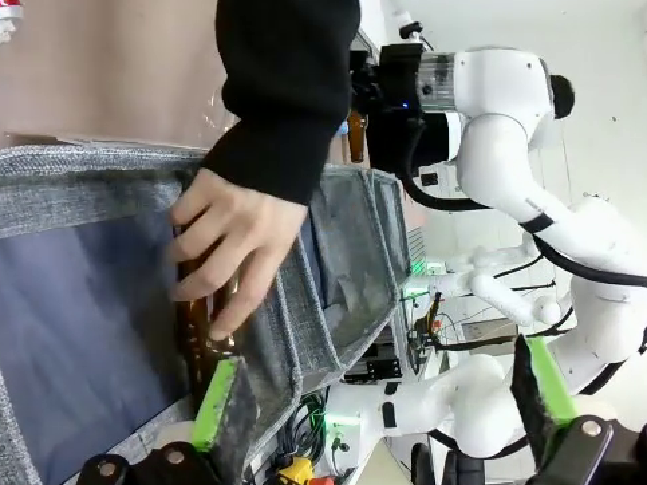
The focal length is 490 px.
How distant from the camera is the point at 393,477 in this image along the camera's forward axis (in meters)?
1.18

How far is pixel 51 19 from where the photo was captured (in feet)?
0.94

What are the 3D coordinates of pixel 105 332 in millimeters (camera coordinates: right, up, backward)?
(-154, -64, -315)

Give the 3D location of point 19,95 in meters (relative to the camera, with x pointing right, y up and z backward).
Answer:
(-0.199, 0.093, -0.263)

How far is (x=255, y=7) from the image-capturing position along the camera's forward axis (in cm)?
29.5

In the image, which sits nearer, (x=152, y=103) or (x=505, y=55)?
(x=152, y=103)

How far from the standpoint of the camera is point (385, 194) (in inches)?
39.84

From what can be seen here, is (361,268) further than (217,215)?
Yes

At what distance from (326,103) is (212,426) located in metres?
0.26

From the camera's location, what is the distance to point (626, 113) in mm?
2760

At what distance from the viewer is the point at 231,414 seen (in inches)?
4.41

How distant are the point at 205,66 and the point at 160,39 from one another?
8.0cm

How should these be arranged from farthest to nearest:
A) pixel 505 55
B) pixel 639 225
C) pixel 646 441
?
pixel 639 225
pixel 505 55
pixel 646 441

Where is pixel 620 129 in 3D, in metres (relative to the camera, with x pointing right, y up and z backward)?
(1.997, 0.764, -2.790)

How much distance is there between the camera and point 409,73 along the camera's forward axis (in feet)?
2.04

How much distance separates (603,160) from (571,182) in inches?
11.06

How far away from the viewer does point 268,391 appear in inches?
17.09

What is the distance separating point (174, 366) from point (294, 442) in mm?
520

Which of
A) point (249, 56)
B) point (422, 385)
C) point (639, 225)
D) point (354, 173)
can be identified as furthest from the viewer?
point (639, 225)

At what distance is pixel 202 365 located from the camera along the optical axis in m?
0.37

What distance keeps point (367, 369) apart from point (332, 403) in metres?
1.08

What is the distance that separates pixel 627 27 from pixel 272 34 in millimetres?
3460

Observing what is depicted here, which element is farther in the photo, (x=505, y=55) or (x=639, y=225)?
(x=639, y=225)
